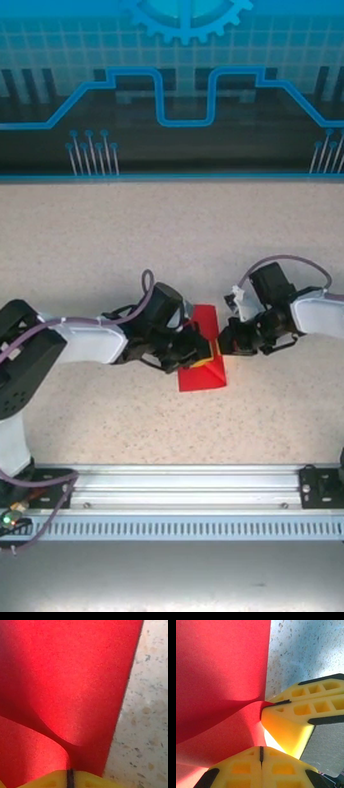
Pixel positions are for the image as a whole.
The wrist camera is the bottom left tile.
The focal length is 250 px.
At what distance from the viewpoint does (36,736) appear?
0.107 meters

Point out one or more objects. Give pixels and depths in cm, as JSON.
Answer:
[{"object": "red paper sheet", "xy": [54, 630], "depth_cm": 8.9}]

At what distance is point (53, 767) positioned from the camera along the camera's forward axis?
0.105 meters

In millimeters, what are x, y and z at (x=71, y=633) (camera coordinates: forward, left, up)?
(85, 4, 24)

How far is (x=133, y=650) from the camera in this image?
0.245 ft

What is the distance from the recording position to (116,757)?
0.291 ft

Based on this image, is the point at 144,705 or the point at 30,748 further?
the point at 30,748

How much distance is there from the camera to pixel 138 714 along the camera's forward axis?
0.079 meters

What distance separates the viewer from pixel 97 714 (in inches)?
3.44

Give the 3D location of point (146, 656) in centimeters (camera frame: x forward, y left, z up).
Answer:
(7.3, -1.8, 1.4)

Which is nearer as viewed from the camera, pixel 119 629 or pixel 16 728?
pixel 119 629

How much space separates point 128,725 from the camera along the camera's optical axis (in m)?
0.082

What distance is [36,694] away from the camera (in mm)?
102

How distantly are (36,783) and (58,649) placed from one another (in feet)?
0.152

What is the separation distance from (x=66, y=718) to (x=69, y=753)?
1.5 cm

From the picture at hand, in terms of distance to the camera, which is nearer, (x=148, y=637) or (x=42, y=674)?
(x=148, y=637)

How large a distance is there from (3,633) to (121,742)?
0.220 feet

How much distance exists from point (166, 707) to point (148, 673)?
11 millimetres
